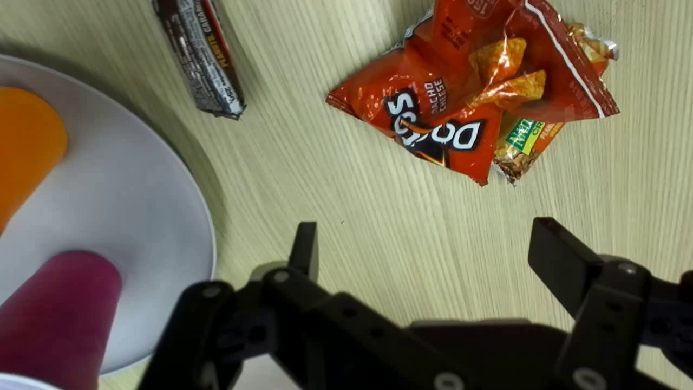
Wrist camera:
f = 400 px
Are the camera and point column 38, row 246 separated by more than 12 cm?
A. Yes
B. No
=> A.
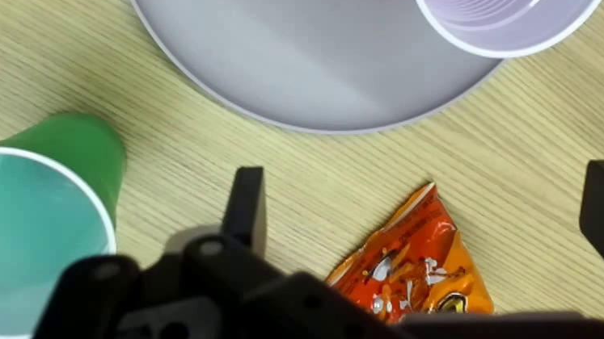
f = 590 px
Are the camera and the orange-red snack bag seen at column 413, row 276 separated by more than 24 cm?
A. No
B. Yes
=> B.
